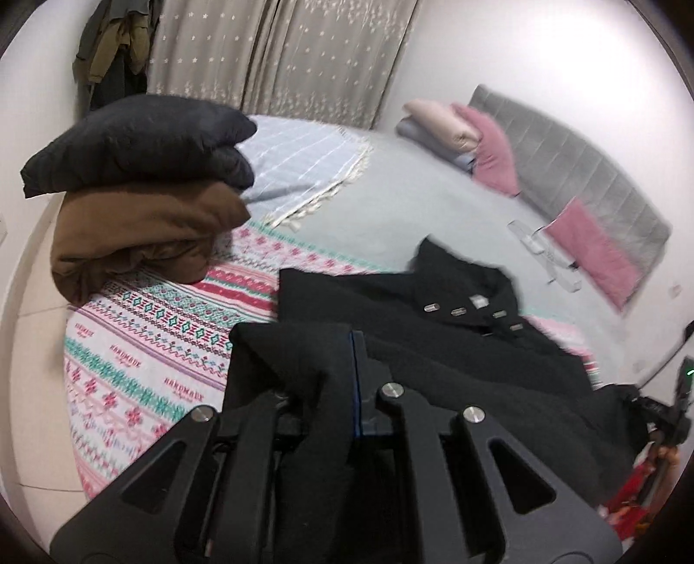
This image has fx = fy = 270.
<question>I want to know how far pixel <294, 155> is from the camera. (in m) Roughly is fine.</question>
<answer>approximately 0.70 m</answer>
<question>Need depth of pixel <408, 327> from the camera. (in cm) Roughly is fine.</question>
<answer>approximately 29 cm</answer>
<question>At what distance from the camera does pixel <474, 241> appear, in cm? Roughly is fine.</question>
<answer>approximately 65 cm</answer>
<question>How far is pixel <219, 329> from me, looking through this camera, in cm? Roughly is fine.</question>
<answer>approximately 26 cm</answer>
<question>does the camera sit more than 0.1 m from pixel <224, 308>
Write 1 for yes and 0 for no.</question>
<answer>1</answer>
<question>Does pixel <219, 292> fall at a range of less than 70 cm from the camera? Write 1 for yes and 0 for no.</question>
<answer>1</answer>
